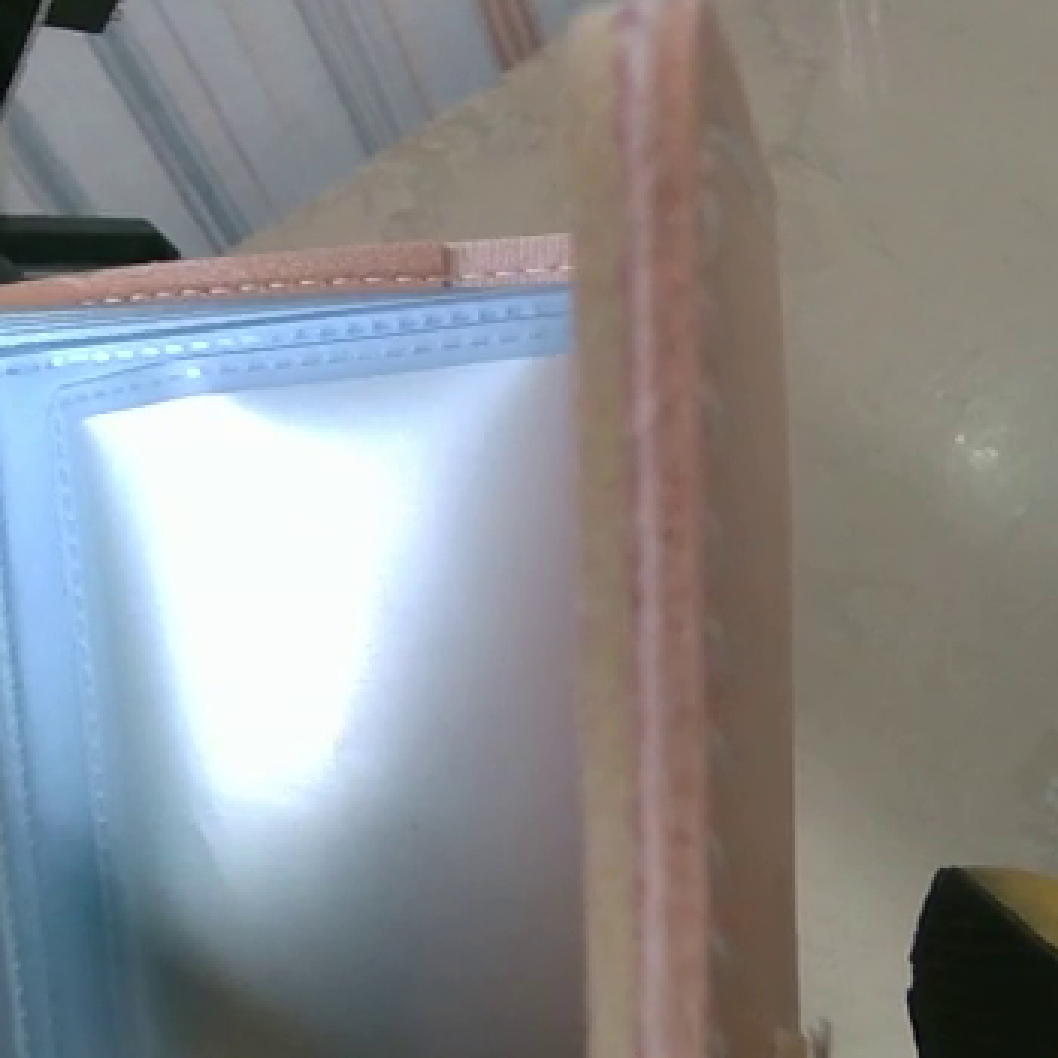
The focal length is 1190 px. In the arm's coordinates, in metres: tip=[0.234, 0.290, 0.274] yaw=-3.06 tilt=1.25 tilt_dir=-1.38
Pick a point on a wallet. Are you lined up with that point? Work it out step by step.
Wallet: pixel (352, 575)
Going straight down, the gripper lands at: (450, 937)
Gap right in the picture ≈ 0.000 m
Gap up in the picture ≈ 0.021 m
Picture right, in the arm's axes = (cos(yaw), sin(yaw)) = (cos(-3.06), sin(-3.06)) = (-0.997, -0.082)
Picture up, in the arm's axes = (-sin(yaw), cos(yaw)) = (0.082, -0.997)
Move = gap right · picture right + gap up · picture up = 0.000 · (-0.997, -0.082) + 0.021 · (0.082, -0.997) = (0.002, -0.021) m
New position = tip + move = (0.234, 0.290) + (0.002, -0.021) = (0.236, 0.269) m
Distance to move = √(0.002² + (-0.021)²) = 0.021 m
Lined up (within 0.02 m)? 0.021 ≥ 0.02, so no
